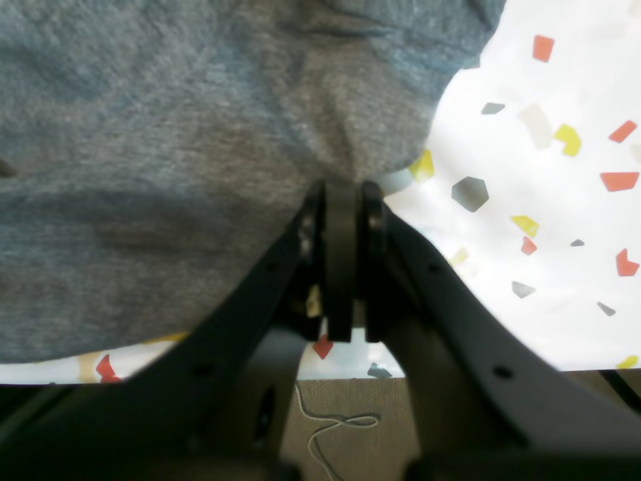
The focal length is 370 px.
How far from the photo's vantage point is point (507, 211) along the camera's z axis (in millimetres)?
142

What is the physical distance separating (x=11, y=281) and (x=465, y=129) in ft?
0.58

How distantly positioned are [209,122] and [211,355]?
0.278ft

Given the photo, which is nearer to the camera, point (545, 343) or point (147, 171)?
point (147, 171)

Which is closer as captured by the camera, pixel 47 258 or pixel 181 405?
pixel 181 405

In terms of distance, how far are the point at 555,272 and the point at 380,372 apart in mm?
87

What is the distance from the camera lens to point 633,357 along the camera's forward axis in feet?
0.49

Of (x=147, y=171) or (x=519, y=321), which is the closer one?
(x=147, y=171)

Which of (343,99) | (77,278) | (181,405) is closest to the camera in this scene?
(181,405)

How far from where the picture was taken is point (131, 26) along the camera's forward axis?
0.12 m

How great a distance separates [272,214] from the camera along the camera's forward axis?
0.13m

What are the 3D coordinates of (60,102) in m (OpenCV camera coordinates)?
(-0.085, -0.045, 0.127)

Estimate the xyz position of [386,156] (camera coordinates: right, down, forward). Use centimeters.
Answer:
(2.2, -2.7, 11.9)

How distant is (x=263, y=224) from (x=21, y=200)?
3.19 inches

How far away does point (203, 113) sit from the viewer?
0.12 meters

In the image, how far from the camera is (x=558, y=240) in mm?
142

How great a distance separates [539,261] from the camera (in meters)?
0.15

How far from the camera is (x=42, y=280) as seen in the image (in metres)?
0.14

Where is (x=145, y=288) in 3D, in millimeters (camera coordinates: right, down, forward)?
(-63, 18, 138)

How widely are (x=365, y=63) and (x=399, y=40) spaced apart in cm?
1.4

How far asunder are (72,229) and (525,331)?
182 mm

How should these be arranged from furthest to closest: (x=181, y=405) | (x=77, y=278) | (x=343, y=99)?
(x=77, y=278) → (x=343, y=99) → (x=181, y=405)

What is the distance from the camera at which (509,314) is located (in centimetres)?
15.2
